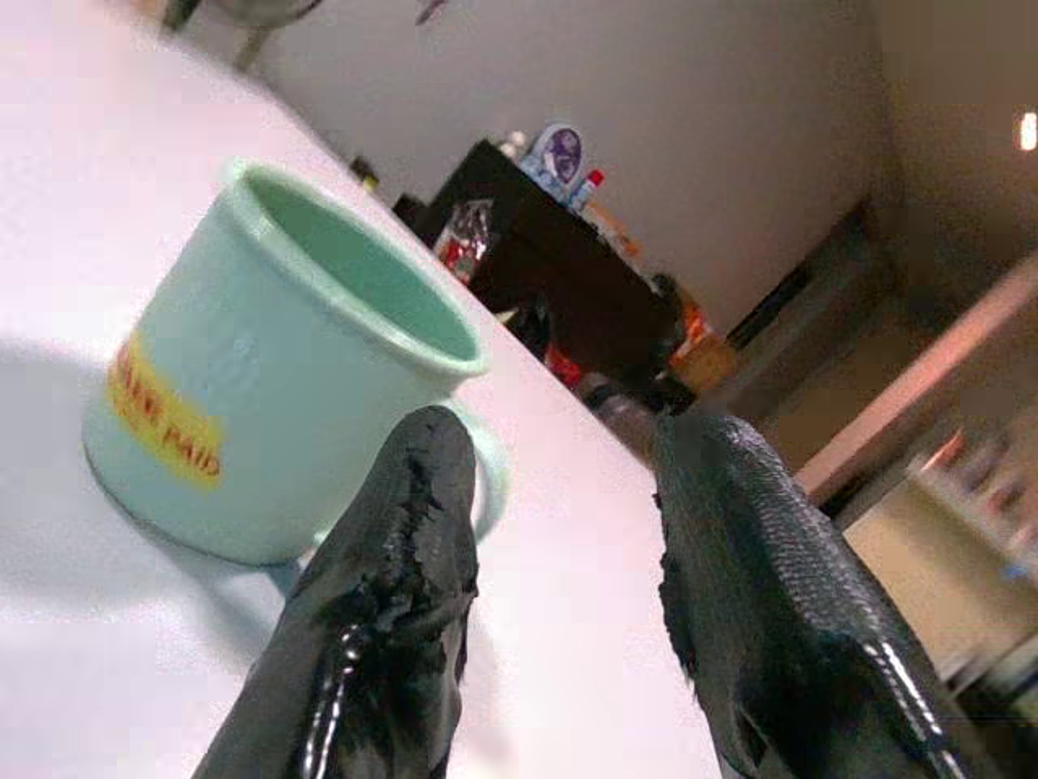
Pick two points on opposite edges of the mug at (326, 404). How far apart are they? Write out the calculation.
Real size: about 10.1 cm
Edges: (231, 557), (415, 263)
Size in pixels = sqrt((415 - 231)^2 + (557 - 263)^2) = 347 px
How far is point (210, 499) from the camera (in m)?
0.15
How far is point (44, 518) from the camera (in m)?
0.15
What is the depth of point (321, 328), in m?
0.14
